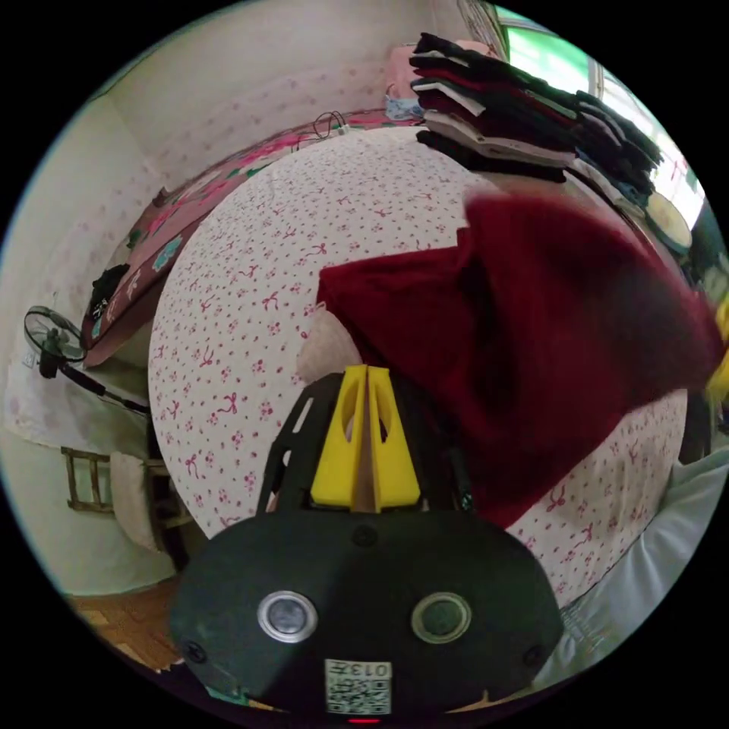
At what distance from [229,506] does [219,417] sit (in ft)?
0.35

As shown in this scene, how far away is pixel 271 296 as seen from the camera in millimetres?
268

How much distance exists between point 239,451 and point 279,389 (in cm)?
8.7

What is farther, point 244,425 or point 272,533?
point 244,425

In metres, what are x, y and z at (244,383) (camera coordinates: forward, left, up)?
(0.231, 0.147, -0.017)

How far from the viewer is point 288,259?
288 mm

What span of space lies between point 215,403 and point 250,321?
11.7 centimetres

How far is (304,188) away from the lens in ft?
1.22

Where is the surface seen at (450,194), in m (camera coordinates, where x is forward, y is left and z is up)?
(0.300, -0.155, 0.325)

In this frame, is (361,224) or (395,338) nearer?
(395,338)

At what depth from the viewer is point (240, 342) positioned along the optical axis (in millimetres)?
250

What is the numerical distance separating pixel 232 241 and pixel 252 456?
16.30 inches

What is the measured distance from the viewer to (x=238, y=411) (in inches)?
8.69

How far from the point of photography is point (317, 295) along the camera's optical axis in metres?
0.25

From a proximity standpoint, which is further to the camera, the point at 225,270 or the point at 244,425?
the point at 225,270

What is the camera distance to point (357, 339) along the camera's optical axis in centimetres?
19.7

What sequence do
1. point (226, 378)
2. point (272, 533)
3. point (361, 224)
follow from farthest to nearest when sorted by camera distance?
point (361, 224)
point (226, 378)
point (272, 533)

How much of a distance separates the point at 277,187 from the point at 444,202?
1.393 ft

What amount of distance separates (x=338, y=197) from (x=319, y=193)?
6.1 cm

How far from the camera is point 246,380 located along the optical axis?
0.23 meters

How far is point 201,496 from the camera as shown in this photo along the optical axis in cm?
19.2

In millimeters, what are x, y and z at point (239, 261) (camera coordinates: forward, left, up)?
(311, 226, 191)

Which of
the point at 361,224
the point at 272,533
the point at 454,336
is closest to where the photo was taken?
the point at 272,533
